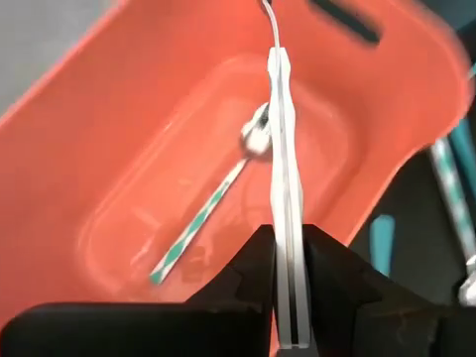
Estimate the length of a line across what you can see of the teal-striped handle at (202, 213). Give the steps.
Actual span ≈ 12.5 cm
Edge pixels: (153, 281), (241, 160)
Span in pixels = √((241 - 153)² + (281 - 160)²) = 150 px
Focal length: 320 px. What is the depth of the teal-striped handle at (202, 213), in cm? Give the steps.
Distance from the camera = focal length × actual span / span in pixels = 320 × 12.5 / 150 = 26.7 cm
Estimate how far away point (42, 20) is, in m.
0.302
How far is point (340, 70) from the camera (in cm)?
25.0
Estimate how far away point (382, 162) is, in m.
0.237
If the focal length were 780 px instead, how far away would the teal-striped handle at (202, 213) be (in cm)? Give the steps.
Distance from the camera = focal length × actual span / span in pixels = 780 × 12.5 / 150 = 65.0 cm
